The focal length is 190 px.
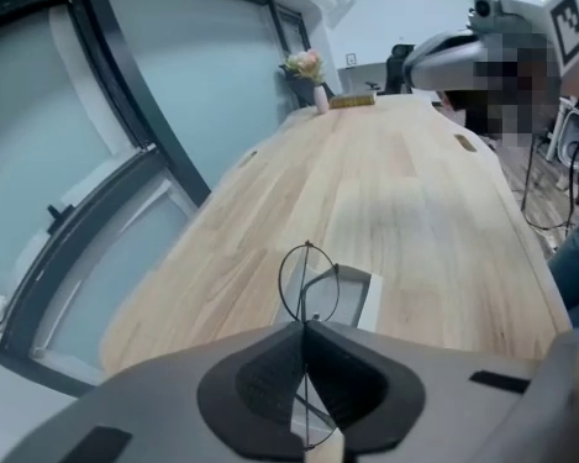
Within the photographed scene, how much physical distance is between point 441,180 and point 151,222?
90.8cm

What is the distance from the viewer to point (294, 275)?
24.6cm

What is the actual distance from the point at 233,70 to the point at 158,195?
0.96 meters

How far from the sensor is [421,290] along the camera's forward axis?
0.571ft

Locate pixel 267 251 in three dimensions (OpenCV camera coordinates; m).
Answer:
(-0.036, 0.031, 0.295)

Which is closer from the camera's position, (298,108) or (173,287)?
(173,287)

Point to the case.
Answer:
[362,298]

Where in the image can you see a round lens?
(306,283)

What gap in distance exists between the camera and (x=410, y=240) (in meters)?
0.22

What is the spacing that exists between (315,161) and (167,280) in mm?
433

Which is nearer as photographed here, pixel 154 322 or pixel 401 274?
pixel 401 274

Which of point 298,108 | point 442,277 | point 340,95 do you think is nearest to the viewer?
point 442,277

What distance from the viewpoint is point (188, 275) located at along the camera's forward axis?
1.034ft

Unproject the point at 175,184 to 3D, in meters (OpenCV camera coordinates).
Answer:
(-0.488, -0.201, 0.730)

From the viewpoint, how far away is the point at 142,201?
0.61 metres

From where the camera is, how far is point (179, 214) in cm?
77.0

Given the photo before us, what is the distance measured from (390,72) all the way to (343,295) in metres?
2.46

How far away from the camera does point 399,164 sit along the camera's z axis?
34.3 cm

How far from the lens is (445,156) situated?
31.7 cm
